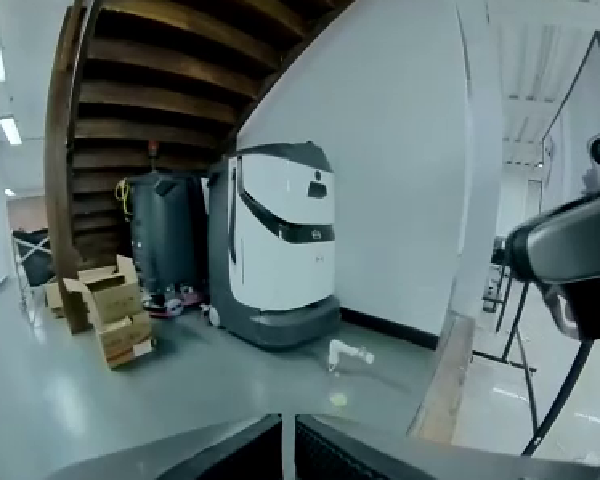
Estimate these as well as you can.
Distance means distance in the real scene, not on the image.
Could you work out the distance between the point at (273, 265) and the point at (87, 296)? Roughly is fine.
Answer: About 1.0 m
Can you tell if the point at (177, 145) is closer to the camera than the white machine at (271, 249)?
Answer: No
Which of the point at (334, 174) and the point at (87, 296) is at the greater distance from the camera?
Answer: The point at (334, 174)
